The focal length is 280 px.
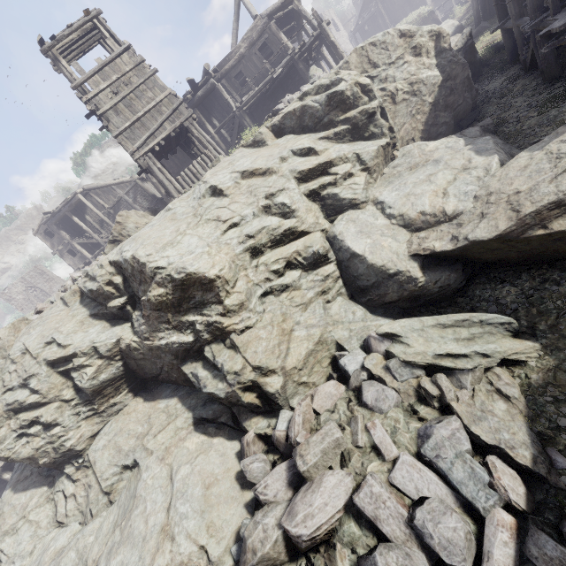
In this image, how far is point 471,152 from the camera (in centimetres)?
848

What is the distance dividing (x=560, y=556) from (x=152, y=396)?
962 centimetres

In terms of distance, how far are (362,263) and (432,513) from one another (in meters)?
5.26

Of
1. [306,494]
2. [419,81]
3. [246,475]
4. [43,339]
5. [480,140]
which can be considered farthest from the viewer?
[419,81]

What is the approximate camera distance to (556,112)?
9.65 m

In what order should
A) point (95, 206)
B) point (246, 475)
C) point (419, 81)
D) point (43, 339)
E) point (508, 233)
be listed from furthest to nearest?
1. point (95, 206)
2. point (419, 81)
3. point (43, 339)
4. point (246, 475)
5. point (508, 233)

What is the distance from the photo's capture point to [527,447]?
4242mm

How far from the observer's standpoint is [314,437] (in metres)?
5.47

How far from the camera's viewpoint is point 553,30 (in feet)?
27.9

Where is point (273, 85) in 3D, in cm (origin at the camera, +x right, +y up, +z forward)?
(-63, 1336, 1912)

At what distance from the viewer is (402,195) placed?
27.3 feet

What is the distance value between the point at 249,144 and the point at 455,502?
451 inches

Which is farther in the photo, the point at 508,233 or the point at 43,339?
the point at 43,339

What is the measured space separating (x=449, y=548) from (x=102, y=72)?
766 inches

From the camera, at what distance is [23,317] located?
34.4 feet

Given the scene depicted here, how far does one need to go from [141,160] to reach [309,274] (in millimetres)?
11436

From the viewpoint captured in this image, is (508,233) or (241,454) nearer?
(508,233)

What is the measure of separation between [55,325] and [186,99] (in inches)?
684

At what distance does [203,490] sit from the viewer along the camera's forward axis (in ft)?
21.4

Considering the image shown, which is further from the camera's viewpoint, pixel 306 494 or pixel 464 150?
pixel 464 150

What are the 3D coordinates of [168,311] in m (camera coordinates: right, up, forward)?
(-3.01, -0.76, 7.45)

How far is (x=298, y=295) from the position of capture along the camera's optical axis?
308 inches

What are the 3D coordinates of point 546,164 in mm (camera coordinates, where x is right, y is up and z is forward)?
(5411, 2420, 5801)
